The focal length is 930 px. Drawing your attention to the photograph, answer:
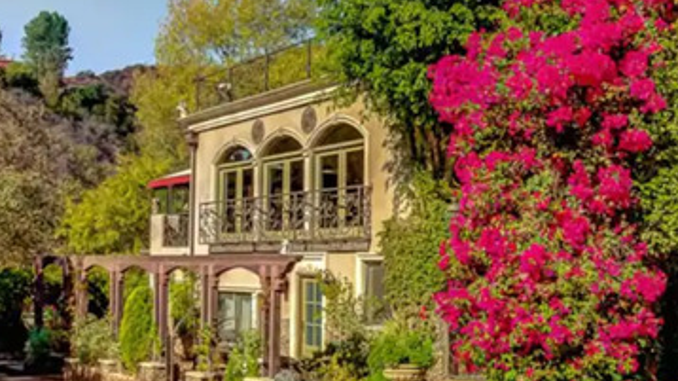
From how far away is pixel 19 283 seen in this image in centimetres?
2778

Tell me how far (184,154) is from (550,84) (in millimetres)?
30721

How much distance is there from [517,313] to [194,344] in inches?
461

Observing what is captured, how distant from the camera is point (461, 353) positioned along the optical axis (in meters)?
8.87

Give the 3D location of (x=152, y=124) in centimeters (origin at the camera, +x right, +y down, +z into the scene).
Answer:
(-745, -270, 3837)

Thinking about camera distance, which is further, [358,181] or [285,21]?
[285,21]

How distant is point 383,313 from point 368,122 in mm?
3876

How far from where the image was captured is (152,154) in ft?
124

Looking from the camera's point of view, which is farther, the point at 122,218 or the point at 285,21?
the point at 285,21

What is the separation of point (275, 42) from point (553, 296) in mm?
29039

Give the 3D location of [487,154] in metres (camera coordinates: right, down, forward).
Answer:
(1.41, -0.34, 8.72)

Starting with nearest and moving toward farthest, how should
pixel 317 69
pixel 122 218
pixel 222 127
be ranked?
pixel 317 69 → pixel 222 127 → pixel 122 218

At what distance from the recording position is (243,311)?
22320 millimetres

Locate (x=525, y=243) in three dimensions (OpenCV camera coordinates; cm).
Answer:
(166, 47, 821)

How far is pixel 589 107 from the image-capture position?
317 inches

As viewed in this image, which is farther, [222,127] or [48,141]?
[48,141]

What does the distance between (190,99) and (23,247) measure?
934cm

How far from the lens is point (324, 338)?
19.3 meters

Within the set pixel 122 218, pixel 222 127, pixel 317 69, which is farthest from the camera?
pixel 122 218

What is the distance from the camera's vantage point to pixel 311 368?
16935 mm

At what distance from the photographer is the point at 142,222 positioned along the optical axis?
30929 mm

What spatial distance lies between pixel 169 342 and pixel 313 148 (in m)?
5.10

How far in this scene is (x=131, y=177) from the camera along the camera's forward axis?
31589mm
